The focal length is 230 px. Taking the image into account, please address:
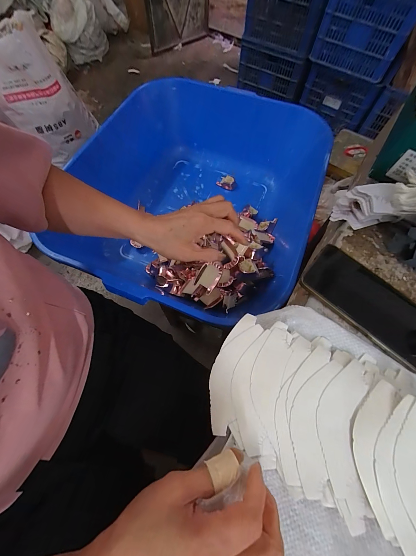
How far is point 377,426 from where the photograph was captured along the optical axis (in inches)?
8.42

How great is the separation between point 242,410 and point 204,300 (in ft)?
0.735

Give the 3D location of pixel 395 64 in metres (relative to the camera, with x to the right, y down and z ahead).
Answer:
(1.194, -1.358, 1.485)

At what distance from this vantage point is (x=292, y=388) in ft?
0.772

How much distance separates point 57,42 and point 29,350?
215.4 centimetres

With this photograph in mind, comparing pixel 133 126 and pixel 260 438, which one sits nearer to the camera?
pixel 260 438

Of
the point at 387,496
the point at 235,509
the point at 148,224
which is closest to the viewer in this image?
the point at 235,509

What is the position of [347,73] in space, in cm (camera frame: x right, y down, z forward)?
(83.0, -121.3, 138.7)

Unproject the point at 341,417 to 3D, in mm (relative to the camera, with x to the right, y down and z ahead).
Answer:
(127, 132, 222)

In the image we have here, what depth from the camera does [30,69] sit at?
0.881 metres

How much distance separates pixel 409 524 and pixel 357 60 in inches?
78.20

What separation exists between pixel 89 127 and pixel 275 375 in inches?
55.61

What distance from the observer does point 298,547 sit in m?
0.196

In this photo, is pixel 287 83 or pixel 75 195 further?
pixel 287 83

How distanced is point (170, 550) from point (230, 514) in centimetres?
4.0

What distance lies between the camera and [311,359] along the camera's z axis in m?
0.247

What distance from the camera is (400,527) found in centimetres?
18.9

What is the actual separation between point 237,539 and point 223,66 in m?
2.388

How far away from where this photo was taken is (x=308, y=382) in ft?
0.775

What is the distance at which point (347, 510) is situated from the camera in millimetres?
195

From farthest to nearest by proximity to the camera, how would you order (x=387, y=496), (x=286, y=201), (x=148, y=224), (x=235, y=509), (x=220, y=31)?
(x=220, y=31) > (x=286, y=201) > (x=148, y=224) > (x=387, y=496) > (x=235, y=509)

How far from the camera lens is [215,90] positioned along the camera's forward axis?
2.021 ft

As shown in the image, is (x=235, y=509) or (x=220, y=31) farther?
(x=220, y=31)
